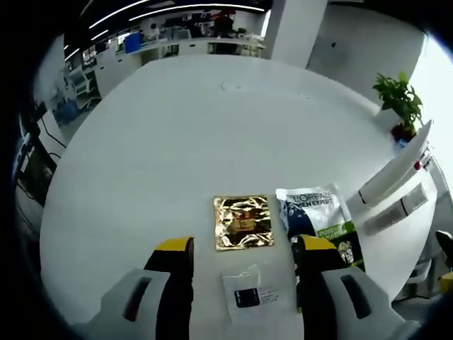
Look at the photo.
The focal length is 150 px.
Prompt: Hey, can you tell me if the small gold foil packet is wider than 0.03 metres? Yes or no?
Response: yes

Prompt: Direction check: does moving the sample pouch to the small gold foil packet mean going left or right in the image?
Response: left

